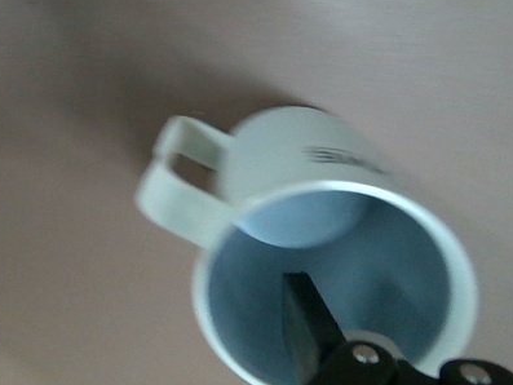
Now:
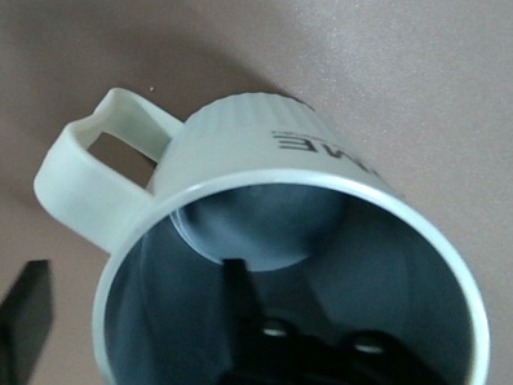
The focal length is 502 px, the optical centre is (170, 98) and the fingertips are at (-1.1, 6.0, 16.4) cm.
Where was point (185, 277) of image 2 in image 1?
[250, 256]
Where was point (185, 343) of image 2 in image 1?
[260, 307]
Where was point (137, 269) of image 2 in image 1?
[221, 256]
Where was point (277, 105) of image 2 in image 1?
[302, 119]
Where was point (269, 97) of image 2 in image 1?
[294, 112]
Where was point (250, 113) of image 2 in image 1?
[286, 132]
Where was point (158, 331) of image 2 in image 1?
[238, 298]
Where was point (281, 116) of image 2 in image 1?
[308, 131]
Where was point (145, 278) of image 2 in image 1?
[226, 261]
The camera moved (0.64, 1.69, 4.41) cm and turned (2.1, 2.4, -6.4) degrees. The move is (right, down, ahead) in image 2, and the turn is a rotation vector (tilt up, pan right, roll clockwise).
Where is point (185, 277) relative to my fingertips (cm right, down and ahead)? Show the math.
In image 1: (250, 256)
Lens distortion: too large to triangulate
Estimated depth ~ 17.9 cm
Right of the camera = (x - centre x) * depth / focal length = (185 - 170) * 17.9 / 502 = 0.5 cm
Down from the camera = (y - centre y) * depth / focal length = (277 - 98) * 17.9 / 502 = 6.4 cm
Offset = (right, down, depth) - fingertips = (0.5, 6.4, 17.9) - (-1.1, 6.0, 16.4) = (1.6, 0.4, 1.5) cm
Is that point where the fingertips would close? maybe
